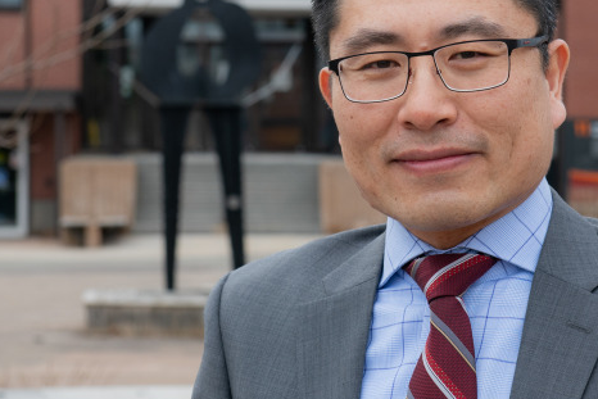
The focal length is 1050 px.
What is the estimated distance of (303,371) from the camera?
1751 millimetres

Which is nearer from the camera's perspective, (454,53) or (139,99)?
(454,53)

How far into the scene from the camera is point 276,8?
23888mm

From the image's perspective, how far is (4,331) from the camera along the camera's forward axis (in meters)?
9.32

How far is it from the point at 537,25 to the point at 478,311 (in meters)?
0.47

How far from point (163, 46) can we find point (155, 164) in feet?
45.6

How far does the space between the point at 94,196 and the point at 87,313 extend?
1124 cm

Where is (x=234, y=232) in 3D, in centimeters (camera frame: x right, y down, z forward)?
(-58, 30, 943)

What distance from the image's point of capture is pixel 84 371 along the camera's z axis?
7173 mm

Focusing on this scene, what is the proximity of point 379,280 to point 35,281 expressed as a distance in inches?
492

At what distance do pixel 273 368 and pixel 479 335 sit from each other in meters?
0.36

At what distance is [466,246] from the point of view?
5.55ft

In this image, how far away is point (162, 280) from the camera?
1325cm

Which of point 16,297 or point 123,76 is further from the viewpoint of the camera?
point 123,76

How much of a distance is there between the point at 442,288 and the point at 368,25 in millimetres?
434

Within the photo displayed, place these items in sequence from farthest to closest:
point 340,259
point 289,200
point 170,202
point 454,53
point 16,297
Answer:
point 289,200
point 16,297
point 170,202
point 340,259
point 454,53

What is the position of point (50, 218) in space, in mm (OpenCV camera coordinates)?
(-5474, 423, 23447)

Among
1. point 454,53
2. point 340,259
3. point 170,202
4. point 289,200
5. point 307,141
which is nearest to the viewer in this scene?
point 454,53

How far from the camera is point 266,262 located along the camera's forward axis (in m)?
1.99

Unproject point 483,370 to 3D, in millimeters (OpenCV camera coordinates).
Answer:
(291, 269, 1640)

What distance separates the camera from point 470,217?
63.6 inches

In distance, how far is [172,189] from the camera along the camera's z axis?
387 inches

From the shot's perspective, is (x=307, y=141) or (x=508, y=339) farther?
(x=307, y=141)
